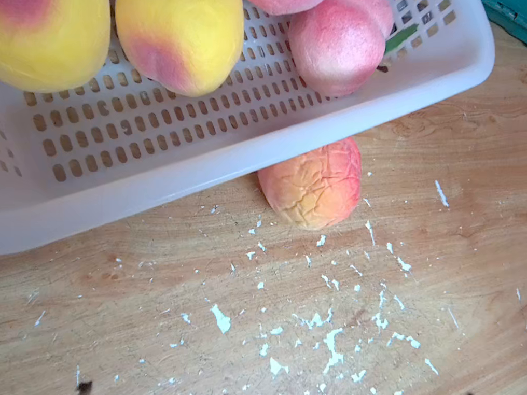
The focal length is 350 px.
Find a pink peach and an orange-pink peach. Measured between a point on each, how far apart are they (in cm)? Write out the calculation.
Pink peach: pixel (313, 184), depth ≈ 22.6 cm
Orange-pink peach: pixel (337, 35), depth ≈ 24.4 cm
Difference in the image plane ≈ 10.1 cm
Depth difference = 24.4 - 22.6 = 1.8 cm
Distance = sqrt(difference in the image plane^2 + depth difference^2) = sqrt(10.1^2 + 1.8^2) = 10.3 cm
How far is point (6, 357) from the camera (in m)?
0.196
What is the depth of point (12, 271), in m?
0.204
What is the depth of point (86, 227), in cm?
13.1
